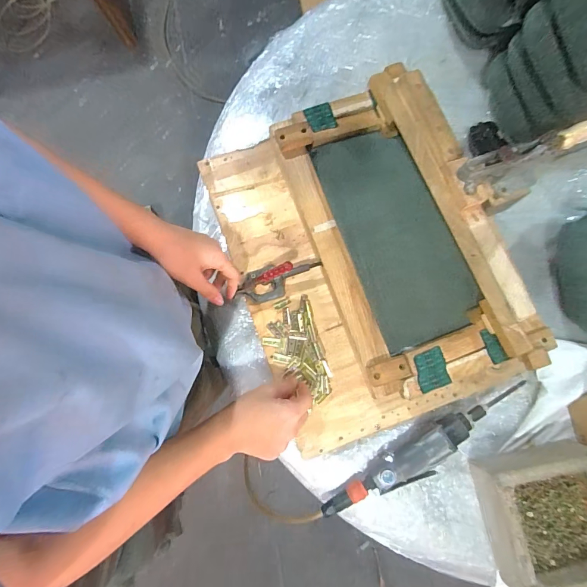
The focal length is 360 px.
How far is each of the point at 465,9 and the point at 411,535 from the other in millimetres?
915

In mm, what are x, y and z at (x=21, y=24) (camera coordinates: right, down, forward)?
(-1374, -1359, 1811)

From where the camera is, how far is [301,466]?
1.895 ft

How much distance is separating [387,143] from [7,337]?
0.572 meters

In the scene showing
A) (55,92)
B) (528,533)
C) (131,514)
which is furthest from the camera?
(55,92)

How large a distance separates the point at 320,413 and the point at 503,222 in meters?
0.464

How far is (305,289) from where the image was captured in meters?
0.606

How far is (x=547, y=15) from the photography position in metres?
0.520

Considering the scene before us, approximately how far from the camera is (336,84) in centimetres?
70.1

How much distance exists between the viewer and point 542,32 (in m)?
0.535

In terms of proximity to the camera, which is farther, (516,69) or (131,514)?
(516,69)

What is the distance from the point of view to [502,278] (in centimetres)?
49.7

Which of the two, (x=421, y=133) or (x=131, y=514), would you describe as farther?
(x=421, y=133)

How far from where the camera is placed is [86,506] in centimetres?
31.7

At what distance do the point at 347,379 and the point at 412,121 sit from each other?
41.0 cm

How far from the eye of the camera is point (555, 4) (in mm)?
505

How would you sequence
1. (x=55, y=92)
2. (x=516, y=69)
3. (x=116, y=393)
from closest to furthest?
(x=116, y=393), (x=516, y=69), (x=55, y=92)

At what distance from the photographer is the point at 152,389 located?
0.354 m

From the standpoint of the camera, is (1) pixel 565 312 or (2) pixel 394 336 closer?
(2) pixel 394 336

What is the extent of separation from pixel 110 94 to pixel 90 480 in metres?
1.809

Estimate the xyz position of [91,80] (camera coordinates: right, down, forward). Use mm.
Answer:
(-920, -972, 1635)

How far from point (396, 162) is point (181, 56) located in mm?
1562

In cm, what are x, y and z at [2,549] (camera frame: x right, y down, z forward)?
(-23.6, 20.8, 29.1)
